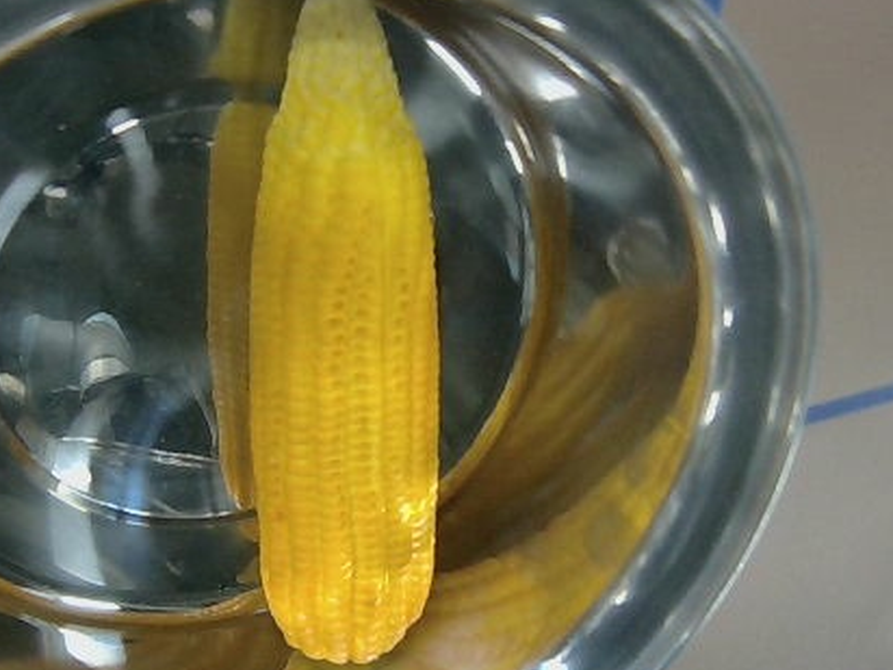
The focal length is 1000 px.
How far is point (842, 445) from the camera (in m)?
0.451
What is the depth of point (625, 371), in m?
0.265
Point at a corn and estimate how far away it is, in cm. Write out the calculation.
Location: (345, 332)
Edges: (252, 323), (436, 323)
Apparent span = 436 − 252 = 184 px
True span ≈ 4.4 cm
Distance from the camera = focal length × true span / apparent span = 1000 × 4.4 / 184 = 23.9 cm
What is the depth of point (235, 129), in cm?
25.3
